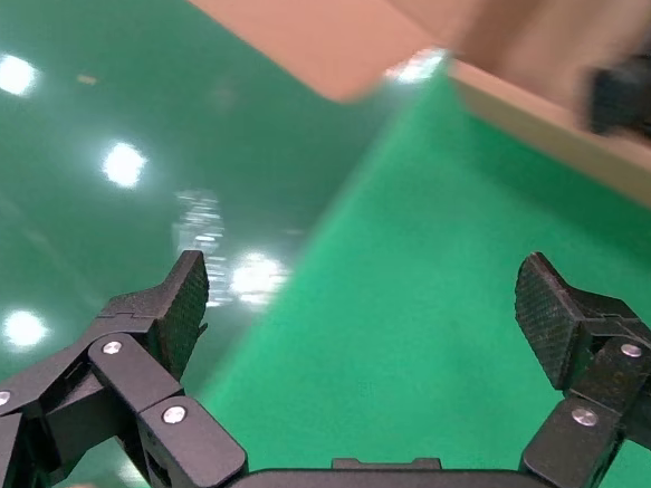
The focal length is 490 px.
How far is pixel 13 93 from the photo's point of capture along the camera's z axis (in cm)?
43.3

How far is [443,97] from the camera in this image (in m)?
0.26

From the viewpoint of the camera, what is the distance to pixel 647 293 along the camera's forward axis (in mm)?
212

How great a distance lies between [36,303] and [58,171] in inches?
4.19

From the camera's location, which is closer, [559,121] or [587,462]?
[587,462]

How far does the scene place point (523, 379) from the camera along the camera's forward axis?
0.751 feet

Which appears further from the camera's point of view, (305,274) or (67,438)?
(305,274)

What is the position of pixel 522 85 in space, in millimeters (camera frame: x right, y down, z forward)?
(99, -80, 241)

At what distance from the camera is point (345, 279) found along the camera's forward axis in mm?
274

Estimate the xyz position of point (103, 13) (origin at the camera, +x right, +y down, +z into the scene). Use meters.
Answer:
(-0.182, -0.189, 0.397)

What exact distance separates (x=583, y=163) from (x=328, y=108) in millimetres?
145

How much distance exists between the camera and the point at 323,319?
27.7 cm

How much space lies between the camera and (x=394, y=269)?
26.2cm

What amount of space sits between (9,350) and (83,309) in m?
0.09

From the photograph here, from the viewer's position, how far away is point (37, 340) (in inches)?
14.80

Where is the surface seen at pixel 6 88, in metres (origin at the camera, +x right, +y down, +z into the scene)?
(-0.289, -0.141, 0.440)

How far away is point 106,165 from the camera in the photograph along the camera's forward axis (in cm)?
37.0

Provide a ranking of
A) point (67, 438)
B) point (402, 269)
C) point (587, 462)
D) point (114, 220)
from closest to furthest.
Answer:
point (587, 462) → point (67, 438) → point (402, 269) → point (114, 220)

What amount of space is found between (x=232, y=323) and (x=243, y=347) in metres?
0.02

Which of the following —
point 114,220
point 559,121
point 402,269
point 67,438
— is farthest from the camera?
point 114,220

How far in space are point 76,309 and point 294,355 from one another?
0.613ft
